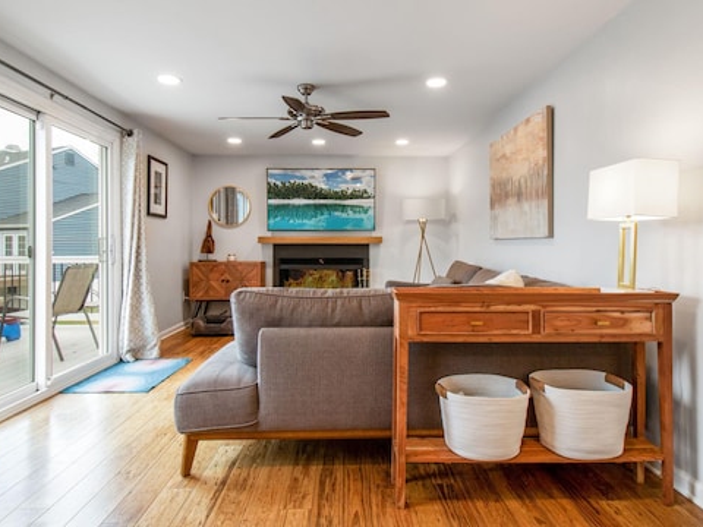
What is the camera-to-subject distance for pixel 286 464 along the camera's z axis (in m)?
2.12

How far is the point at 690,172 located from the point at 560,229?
1.12m

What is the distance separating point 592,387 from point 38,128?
375 cm

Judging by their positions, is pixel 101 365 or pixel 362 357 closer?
pixel 362 357

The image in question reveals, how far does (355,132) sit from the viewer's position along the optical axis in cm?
369

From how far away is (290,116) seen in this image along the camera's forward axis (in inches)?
136

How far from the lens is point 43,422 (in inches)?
105

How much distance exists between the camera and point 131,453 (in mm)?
2258

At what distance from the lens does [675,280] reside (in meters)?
1.90

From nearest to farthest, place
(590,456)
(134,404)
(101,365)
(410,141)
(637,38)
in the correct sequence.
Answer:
1. (590,456)
2. (637,38)
3. (134,404)
4. (101,365)
5. (410,141)

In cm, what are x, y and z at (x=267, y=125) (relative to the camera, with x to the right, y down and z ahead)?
(-85, -140, 450)

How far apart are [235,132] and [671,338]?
4.33 meters

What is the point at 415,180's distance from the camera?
20.2 ft

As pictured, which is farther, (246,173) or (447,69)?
(246,173)

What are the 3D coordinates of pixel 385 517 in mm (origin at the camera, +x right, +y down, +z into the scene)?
(133, 969, 1686)

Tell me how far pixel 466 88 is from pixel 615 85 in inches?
50.8

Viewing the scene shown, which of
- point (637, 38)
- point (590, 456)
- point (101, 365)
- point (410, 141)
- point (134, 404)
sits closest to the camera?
point (590, 456)

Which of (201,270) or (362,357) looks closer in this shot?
(362,357)

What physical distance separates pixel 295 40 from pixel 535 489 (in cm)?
268

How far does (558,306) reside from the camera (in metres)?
1.76

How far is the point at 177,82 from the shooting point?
132 inches

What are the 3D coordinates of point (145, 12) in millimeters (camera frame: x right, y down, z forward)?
(-1079, -1320, 2347)

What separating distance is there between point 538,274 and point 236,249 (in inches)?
161
